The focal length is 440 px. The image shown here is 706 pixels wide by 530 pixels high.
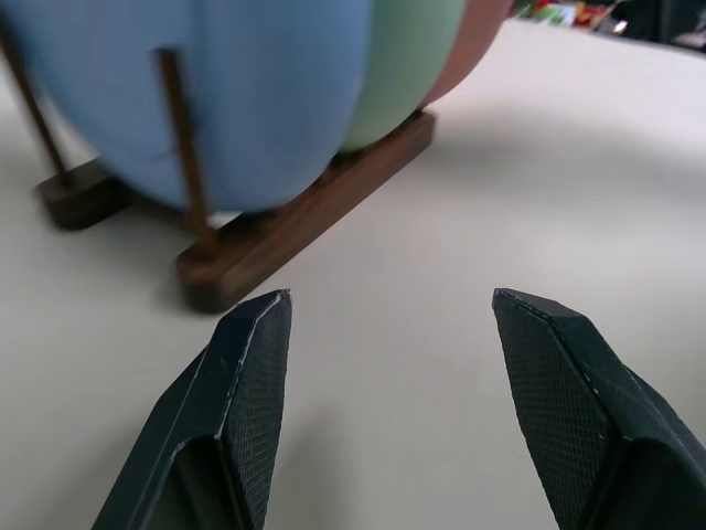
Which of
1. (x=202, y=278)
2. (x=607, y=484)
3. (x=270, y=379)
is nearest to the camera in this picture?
(x=607, y=484)

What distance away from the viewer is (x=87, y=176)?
21.5 cm

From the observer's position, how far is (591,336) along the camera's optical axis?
0.072 meters

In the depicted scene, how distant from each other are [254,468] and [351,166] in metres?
0.190

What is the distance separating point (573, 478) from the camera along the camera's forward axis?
0.068 meters

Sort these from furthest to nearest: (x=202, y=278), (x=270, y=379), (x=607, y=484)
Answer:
(x=202, y=278), (x=270, y=379), (x=607, y=484)

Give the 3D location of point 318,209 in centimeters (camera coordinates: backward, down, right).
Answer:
(-21.2, -2.8, -1.7)

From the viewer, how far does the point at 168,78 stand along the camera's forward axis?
125 mm

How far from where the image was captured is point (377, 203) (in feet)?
0.820

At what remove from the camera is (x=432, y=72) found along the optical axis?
0.652ft

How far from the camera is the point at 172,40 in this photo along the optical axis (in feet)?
0.406

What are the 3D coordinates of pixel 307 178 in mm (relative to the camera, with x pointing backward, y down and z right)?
(-170, -35, -18)

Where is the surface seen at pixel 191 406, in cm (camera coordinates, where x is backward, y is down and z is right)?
(-6.3, 2.0, -2.3)

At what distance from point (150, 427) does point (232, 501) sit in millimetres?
16

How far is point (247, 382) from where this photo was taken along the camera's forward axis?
0.227 ft

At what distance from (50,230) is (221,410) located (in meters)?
0.203

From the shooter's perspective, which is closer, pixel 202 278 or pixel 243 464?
pixel 243 464

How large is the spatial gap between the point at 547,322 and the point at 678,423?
23 mm

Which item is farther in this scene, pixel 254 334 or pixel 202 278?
pixel 202 278

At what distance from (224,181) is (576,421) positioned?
0.451ft

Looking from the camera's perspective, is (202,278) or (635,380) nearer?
(635,380)

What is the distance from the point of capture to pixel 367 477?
0.125 meters
